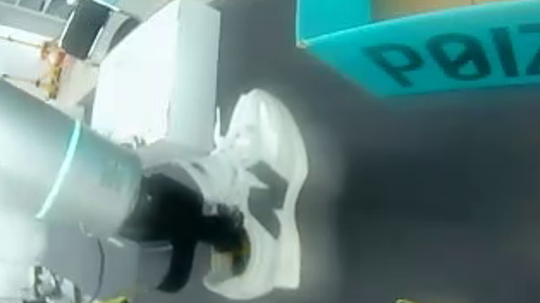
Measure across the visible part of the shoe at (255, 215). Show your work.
True size ≈ 25.6 cm
Edge pixels: (234, 110), (271, 290)
Apparent size = √((271 − 234)² + (290 − 110)²) = 184 px
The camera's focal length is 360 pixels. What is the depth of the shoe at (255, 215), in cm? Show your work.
Depth = focal length × true size ÷ apparent size = 360 × 25.6 ÷ 184 = 50.1 cm
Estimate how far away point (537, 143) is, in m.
0.293
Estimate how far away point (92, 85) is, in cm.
333.1
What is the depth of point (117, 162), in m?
0.310
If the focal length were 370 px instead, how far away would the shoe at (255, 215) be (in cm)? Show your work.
Depth = focal length × true size ÷ apparent size = 370 × 25.6 ÷ 184 = 51.5 cm
